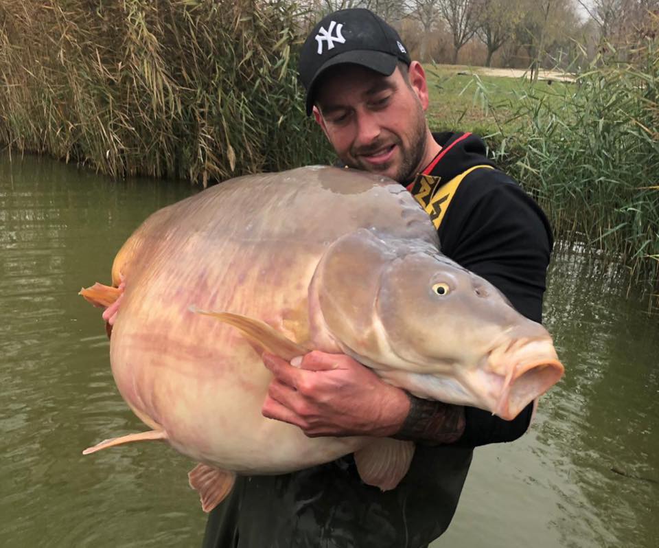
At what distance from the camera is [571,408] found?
13.3ft

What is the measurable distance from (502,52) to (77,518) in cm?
3743

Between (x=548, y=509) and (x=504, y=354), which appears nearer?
(x=504, y=354)

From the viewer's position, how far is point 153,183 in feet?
30.8

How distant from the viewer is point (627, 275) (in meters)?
6.67

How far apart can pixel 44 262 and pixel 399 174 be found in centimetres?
479

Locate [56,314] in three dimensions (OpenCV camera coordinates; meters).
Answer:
(-2.04, 0.30, 4.71)

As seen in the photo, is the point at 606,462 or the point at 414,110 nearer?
the point at 414,110

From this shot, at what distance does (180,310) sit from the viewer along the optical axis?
1.50 metres

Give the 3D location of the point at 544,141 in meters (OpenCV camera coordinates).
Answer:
(2.19, -1.35, 6.44)

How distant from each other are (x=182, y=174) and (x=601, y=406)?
709 centimetres

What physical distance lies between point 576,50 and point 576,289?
2.41 m

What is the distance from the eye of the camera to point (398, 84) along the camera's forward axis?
5.88 ft

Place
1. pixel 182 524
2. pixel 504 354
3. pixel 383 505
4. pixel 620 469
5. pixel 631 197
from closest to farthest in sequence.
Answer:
pixel 504 354, pixel 383 505, pixel 182 524, pixel 620 469, pixel 631 197

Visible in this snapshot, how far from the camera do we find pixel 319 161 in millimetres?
8859

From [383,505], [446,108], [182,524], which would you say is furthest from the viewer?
[446,108]

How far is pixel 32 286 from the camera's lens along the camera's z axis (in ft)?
17.0

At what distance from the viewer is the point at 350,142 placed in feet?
6.02

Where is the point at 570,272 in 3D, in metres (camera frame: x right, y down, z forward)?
(2.61, -0.01, 6.83)

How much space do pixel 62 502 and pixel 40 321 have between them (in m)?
2.01

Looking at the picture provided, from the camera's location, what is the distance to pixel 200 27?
821 centimetres

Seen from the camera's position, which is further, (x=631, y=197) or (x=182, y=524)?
(x=631, y=197)

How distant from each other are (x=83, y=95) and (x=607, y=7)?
68.4 ft
